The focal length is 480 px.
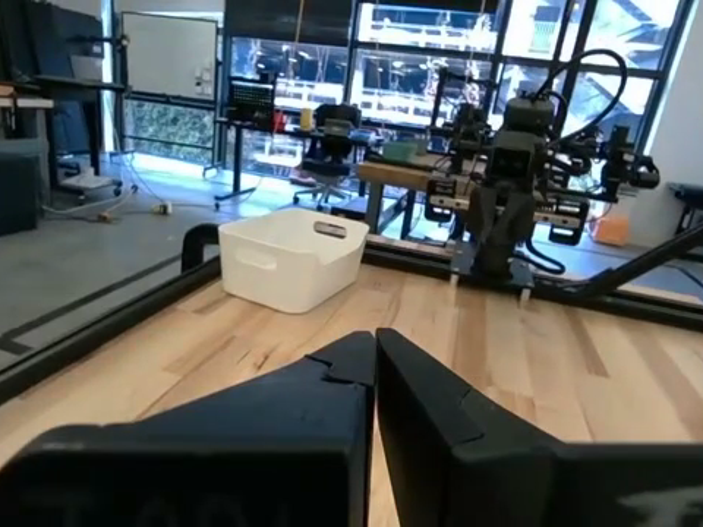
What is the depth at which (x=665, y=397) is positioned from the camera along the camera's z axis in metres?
0.51

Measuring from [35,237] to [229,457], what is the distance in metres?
3.55

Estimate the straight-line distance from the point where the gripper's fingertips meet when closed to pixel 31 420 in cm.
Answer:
34.3

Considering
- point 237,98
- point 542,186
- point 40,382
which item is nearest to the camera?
point 40,382

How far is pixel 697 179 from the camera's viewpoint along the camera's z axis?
4193 millimetres

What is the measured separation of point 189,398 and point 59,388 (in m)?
0.10

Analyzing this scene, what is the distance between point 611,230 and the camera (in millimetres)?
4629

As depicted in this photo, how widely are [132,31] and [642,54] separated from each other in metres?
4.58

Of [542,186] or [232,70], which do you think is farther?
[232,70]

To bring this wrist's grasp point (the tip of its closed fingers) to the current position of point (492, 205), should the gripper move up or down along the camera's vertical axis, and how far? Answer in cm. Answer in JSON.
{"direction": "up", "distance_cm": 8.8}

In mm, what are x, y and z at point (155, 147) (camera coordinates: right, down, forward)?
(-1956, -1162, 4645)

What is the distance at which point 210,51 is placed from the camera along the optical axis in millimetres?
4344

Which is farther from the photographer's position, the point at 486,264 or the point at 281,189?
the point at 281,189

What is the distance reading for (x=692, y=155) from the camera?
4.17 metres

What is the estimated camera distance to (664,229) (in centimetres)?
454.5

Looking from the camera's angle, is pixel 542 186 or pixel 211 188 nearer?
pixel 542 186

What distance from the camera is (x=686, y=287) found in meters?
3.60

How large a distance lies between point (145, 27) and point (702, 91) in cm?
489.4

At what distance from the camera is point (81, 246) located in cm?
291.0

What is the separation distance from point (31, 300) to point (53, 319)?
24.6 cm

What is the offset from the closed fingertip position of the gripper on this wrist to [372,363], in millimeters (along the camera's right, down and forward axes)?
(-1, -2, -25)

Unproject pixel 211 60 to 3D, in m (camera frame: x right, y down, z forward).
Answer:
(-1.307, -1.889, 4.363)

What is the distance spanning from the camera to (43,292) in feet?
7.46

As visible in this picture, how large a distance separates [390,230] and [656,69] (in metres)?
2.96

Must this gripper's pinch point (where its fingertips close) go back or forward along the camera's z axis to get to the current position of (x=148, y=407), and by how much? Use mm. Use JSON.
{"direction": "forward", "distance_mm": 259}

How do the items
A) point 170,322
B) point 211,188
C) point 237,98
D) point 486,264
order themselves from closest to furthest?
point 170,322, point 486,264, point 237,98, point 211,188

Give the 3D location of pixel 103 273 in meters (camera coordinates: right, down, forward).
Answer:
(-1.401, 0.054, 2.598)
